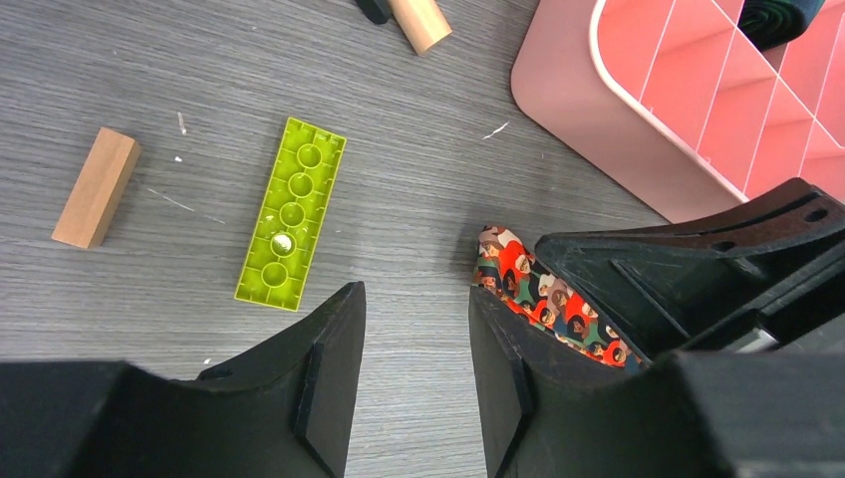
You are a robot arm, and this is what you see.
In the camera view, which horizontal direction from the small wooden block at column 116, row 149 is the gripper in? right
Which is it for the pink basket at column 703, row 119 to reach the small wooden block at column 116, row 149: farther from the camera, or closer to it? closer
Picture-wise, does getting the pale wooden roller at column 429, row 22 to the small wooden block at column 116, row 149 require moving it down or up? down
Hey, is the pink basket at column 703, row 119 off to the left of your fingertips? no
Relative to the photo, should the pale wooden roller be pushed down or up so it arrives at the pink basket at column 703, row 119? down
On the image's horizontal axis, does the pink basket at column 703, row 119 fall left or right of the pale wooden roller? right
